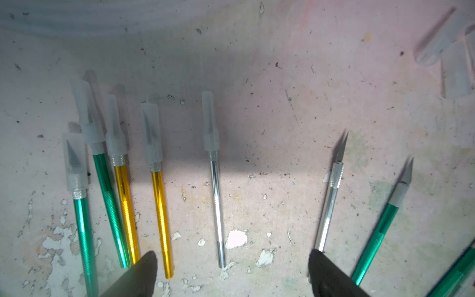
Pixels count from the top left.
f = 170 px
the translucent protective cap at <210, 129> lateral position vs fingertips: left 0.7 in
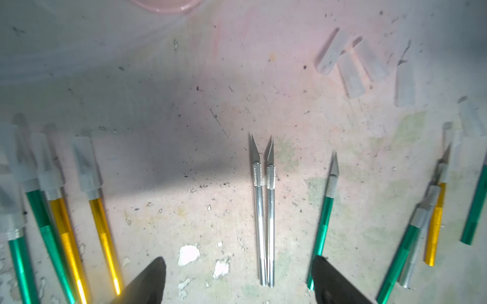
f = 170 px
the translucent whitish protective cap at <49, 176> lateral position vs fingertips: left 5.8 in
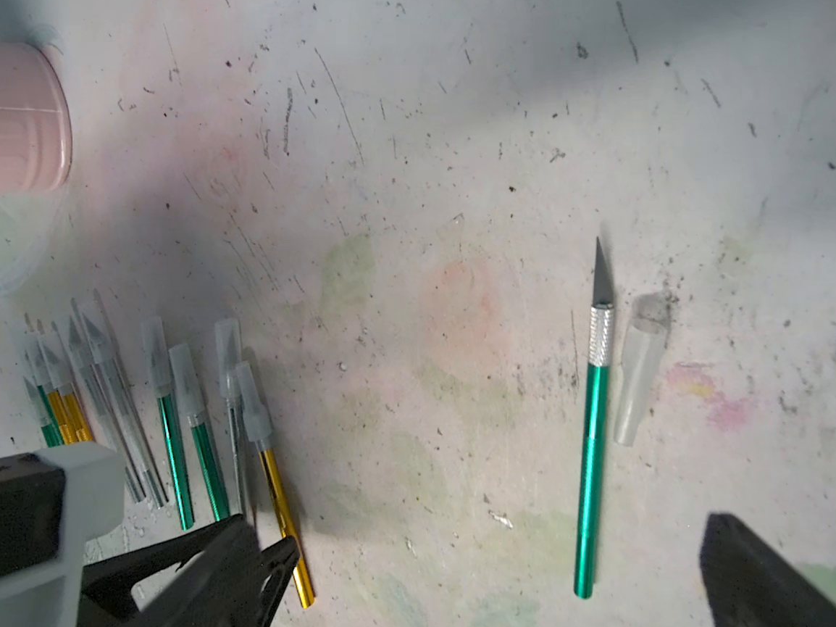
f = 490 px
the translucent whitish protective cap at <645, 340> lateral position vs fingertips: right 2.3 in
